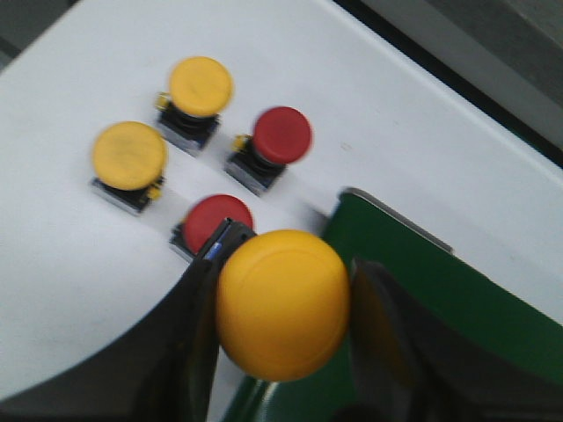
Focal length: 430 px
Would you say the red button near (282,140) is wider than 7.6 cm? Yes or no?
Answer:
No
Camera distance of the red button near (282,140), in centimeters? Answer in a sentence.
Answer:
The distance from the camera to the red button near (282,140) comes out to 25.5 cm.
